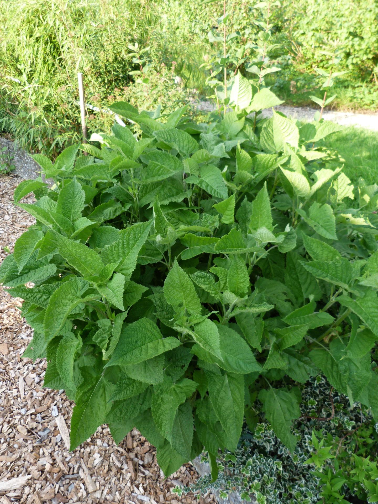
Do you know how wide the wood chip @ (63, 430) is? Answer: 0.03 metres
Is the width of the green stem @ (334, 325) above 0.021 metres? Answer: no
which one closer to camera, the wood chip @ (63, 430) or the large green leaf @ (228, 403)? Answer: the large green leaf
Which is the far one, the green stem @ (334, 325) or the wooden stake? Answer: the wooden stake
